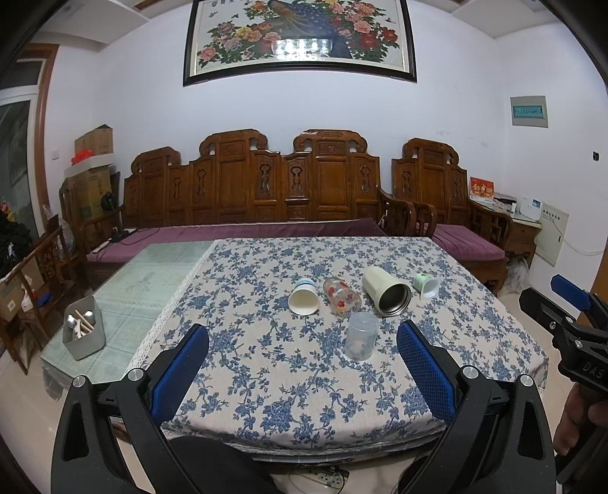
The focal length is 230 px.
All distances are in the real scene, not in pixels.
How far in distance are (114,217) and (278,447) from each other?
2060 mm

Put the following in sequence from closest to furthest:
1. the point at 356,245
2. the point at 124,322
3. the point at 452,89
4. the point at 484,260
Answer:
the point at 124,322 → the point at 356,245 → the point at 484,260 → the point at 452,89

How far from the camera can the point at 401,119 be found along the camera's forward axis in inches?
56.31

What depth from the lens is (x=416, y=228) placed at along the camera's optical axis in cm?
114.4

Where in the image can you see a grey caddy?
(84, 334)

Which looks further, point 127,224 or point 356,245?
point 127,224

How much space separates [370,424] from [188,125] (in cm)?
200.9

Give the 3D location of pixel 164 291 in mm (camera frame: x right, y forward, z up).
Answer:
(-432, 630, -102)

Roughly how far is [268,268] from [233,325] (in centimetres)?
28.5

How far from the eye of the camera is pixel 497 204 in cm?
144.5

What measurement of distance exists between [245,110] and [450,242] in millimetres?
1644

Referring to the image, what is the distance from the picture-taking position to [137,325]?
0.480 meters

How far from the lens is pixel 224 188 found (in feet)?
5.185

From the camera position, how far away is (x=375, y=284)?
0.543 m

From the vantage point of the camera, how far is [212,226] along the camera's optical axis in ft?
5.041

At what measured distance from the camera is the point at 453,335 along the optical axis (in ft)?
1.462

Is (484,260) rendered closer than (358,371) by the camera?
No

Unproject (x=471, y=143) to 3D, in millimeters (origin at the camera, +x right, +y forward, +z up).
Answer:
(1431, 1437, 983)
